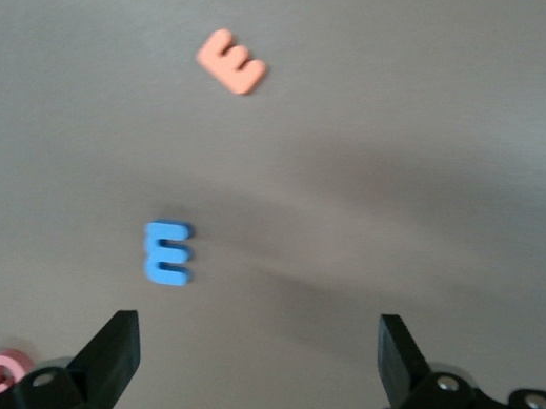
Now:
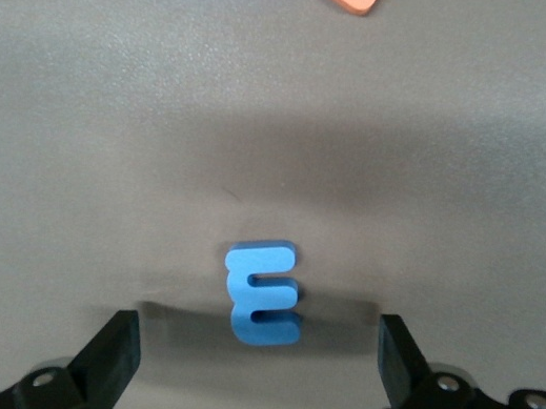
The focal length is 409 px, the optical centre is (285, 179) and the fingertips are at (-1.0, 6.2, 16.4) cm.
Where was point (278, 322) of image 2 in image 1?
[172, 270]
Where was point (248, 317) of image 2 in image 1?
[155, 264]
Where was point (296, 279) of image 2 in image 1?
[188, 245]
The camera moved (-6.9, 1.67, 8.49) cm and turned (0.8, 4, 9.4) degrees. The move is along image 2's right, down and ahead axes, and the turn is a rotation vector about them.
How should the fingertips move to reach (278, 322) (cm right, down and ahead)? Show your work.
Same point in image 1: (172, 270)
Lens distortion: small
With the camera's turn undone = (172, 270) rotated by (-0.8, -4, -9.4) degrees = (158, 298)
Shift in x = 158 - 278 = -120 px
Pixels from centre = 158 - 285 = -127 px
Depth = (focal length * move right - pixels from centre * move ahead) / shift = (409 * (-6.9) - (-127) * 8.49) / (-120) = (-2822.1 - (-1078.23)) / (-120) = -1743.87 / (-120) = 14.5 cm
Right of the camera = (x - centre x) * depth / focal length = (278 - 285) * 14.5 / 409 = -0.2 cm
Down from the camera = (y - centre y) * depth / focal length = (322 - 179) * 14.5 / 409 = 5.1 cm
From the fingertips = (right, down, depth) - fingertips = (-0.2, 5.1, 14.5) - (-1.0, 6.2, 16.4) = (0.8, -1.1, -1.9) cm
Is that point where the fingertips would close? maybe
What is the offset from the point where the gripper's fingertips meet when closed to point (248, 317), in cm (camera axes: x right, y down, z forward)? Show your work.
Same point in image 1: (155, 264)
Lens distortion: small
With the camera's turn undone = (155, 264) rotated by (-0.8, -4, -9.4) degrees = (139, 295)
Shift in x = 139 - 248 = -109 px
Pixels from centre = 139 - 285 = -146 px
Depth = (focal length * move right - pixels from centre * move ahead) / shift = (409 * (-6.9) - (-146) * 8.49) / (-109) = (-2822.1 - (-1239.54)) / (-109) = -1582.56 / (-109) = 14.5 cm
Right of the camera = (x - centre x) * depth / focal length = (248 - 285) * 14.5 / 409 = -1.3 cm
Down from the camera = (y - centre y) * depth / focal length = (317 - 179) * 14.5 / 409 = 4.9 cm
From the fingertips = (right, down, depth) - fingertips = (-1.3, 4.9, 14.5) - (-1.0, 6.2, 16.4) = (-0.3, -1.3, -1.9) cm
Is that point where the fingertips would close? maybe
